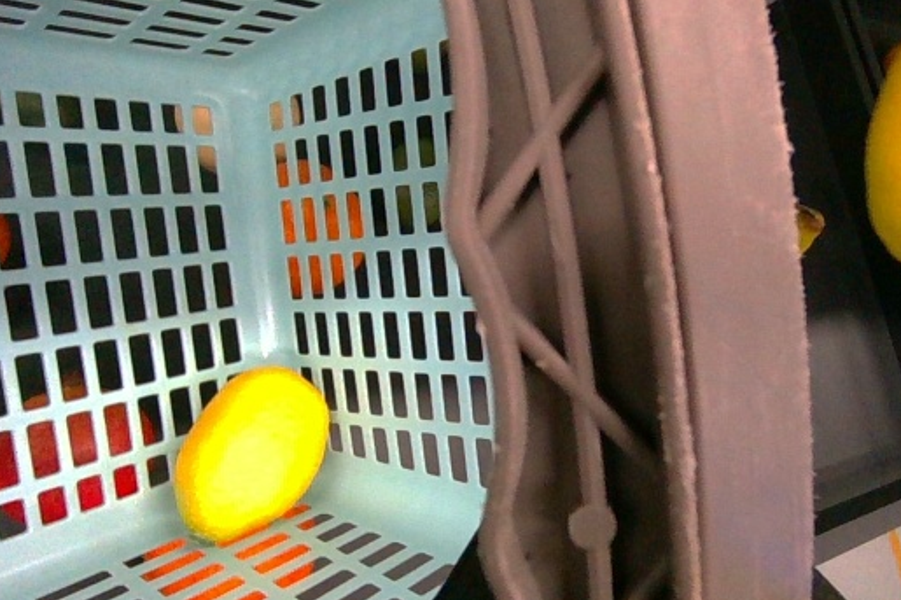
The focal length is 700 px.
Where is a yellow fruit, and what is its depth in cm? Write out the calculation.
Pixel: (254, 453)
Endpoints: (199, 415), (300, 499)
Size in the image = √((300 - 199)² + (499 - 415)²) = 131 px
Actual size ≈ 5.6 cm
Distance from the camera = focal length · actual size / size in the image = 700 · 5.6 / 131 = 29.9 cm
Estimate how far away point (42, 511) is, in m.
0.282
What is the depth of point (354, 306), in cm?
31.5
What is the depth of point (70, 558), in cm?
27.9
